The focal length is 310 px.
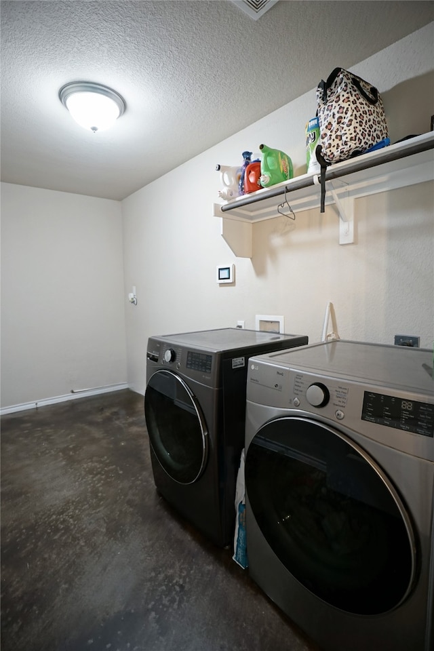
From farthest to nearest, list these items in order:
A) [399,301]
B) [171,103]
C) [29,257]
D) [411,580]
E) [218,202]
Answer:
[29,257] → [218,202] → [171,103] → [399,301] → [411,580]

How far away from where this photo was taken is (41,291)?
343 cm

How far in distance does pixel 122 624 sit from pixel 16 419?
8.52 ft

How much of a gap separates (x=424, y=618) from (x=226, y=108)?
97.5 inches

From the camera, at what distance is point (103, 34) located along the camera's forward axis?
140 cm

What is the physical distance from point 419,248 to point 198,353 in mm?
1128

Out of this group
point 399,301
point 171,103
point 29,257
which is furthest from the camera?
point 29,257

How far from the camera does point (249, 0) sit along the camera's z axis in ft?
4.05

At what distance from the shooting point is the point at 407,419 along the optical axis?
0.76 metres

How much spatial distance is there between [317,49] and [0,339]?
3.57 m

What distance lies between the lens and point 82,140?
2316 mm

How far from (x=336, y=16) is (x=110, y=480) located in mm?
2768

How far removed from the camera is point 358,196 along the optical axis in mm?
1611

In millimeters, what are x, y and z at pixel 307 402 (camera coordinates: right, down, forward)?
(281, 239, 961)

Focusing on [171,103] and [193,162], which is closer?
[171,103]

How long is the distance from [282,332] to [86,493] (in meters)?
1.61

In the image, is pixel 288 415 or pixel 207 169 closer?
pixel 288 415

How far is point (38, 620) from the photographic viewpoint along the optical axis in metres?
1.17

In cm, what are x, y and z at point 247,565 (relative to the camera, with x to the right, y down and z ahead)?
(14, 105, 136)

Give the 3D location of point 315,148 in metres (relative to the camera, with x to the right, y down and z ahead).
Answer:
(0.46, -0.83, 1.46)

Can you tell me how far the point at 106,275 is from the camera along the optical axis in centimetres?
384

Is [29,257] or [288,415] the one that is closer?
[288,415]

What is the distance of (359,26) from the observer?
4.50ft
